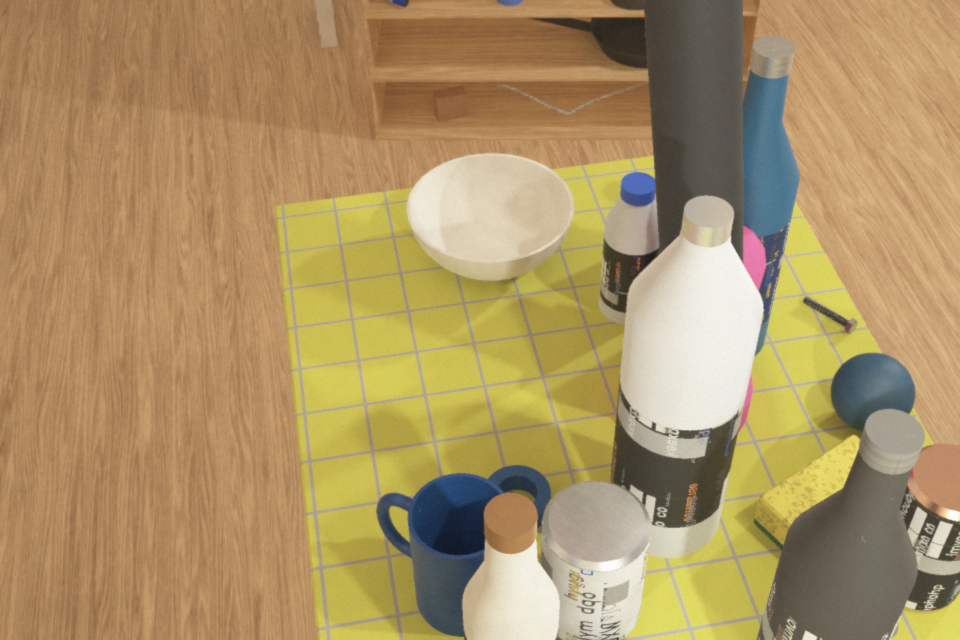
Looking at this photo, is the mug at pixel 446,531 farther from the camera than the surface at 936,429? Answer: Nope.
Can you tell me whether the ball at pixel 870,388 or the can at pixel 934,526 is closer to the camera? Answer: The can.
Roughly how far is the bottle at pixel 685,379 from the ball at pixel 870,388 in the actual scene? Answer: 10.1 inches.
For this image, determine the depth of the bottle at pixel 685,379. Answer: 30.6 inches.
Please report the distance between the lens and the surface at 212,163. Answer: 104.8 inches.
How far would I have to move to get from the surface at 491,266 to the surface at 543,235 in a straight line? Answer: 4.2 inches.
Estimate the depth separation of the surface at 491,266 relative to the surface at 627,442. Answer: 8.8 inches.
